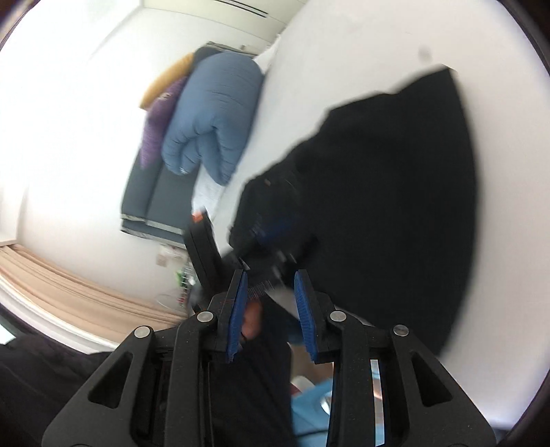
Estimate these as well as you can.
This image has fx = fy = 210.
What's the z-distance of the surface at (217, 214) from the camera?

Roughly 110.9 cm

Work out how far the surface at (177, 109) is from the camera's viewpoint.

Roughly 92.7 cm

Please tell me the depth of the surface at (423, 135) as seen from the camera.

Roughly 15.5 cm

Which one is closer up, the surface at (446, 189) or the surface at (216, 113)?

The surface at (446, 189)

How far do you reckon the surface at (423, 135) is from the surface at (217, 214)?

Roughly 105.1 cm

